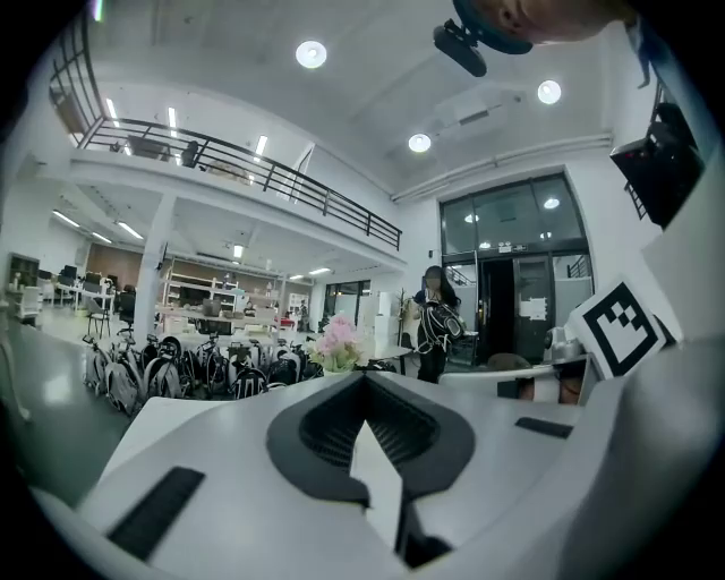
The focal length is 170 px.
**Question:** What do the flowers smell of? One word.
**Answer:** Unknown

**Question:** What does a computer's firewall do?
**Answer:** It filters network traffic to block unwanted connections.

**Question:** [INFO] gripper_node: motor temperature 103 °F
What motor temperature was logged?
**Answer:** 103 °F

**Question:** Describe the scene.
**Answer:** A wide fisheye view shows a bright, high-ceilinged indoor space with an upper level behind a black railing. Someone with long dark hair stands near dark-framed glass doors, and many bags are lined up on the floor. Pink flowers and a black-and-white square marker are also in view.

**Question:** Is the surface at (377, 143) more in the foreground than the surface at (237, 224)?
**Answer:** no

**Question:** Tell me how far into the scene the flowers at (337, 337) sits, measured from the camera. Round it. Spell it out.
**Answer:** thirty-five centimetres

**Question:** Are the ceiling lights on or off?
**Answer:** The ceiling lights are on.

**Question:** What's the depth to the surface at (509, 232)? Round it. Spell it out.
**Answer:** three hundred thirteen centimetres

